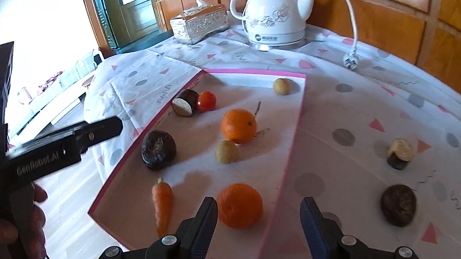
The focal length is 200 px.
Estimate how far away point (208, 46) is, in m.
0.493
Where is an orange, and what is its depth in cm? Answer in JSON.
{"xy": [239, 203], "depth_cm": 15.3}
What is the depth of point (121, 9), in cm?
249.1
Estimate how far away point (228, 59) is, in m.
0.419
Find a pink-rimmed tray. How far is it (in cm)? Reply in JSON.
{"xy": [123, 206], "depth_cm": 19.0}
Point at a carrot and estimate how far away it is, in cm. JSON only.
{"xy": [161, 191], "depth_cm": 18.0}
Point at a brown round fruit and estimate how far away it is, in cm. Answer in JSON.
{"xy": [227, 153], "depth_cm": 20.4}
